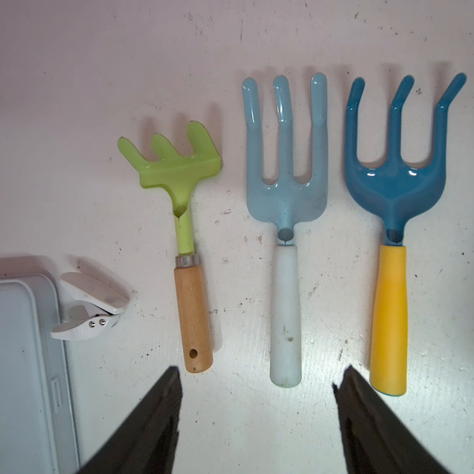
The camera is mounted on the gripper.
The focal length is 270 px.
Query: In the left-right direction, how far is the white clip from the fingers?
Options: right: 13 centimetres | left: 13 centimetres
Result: left: 13 centimetres
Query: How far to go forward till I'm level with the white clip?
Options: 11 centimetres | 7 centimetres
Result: 11 centimetres
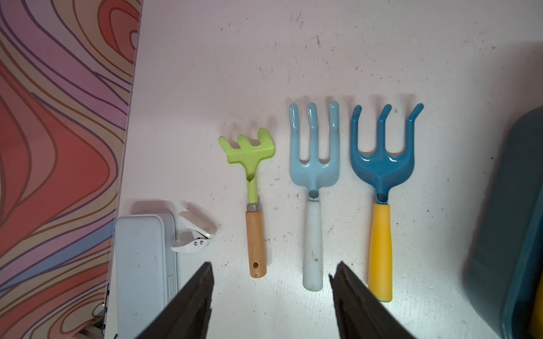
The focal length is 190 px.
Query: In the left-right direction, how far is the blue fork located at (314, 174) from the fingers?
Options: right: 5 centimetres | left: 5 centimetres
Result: right: 5 centimetres
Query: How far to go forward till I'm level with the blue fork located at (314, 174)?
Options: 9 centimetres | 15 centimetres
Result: 15 centimetres
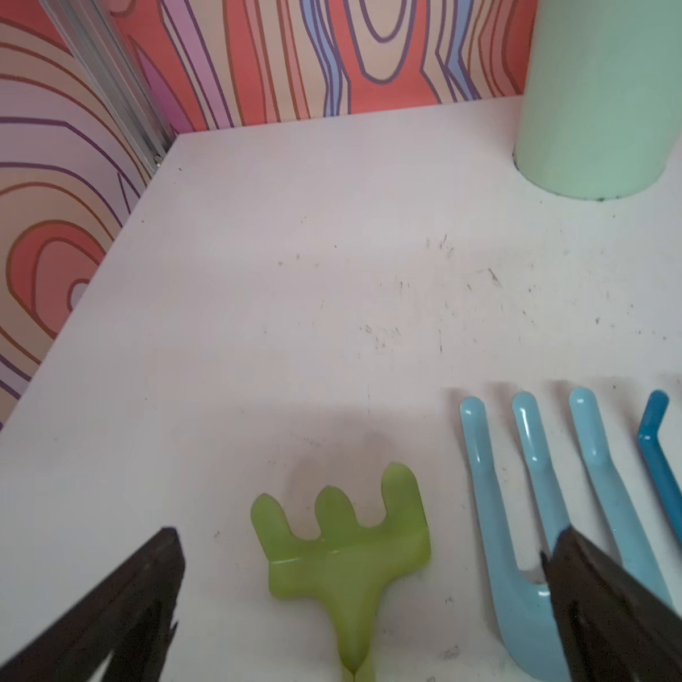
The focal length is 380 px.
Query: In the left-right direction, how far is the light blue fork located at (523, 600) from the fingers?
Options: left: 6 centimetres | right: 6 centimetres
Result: right: 6 centimetres
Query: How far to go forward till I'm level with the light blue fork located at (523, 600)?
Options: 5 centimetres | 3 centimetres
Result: 3 centimetres
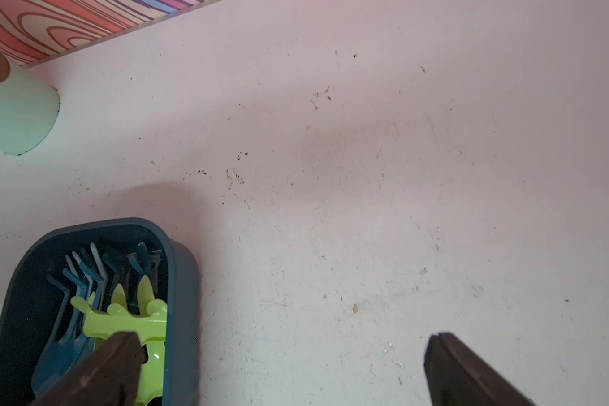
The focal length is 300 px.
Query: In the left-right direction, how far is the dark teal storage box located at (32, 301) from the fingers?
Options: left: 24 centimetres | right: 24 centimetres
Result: left: 24 centimetres
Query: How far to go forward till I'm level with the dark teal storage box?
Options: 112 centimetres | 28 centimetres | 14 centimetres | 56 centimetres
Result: 14 centimetres
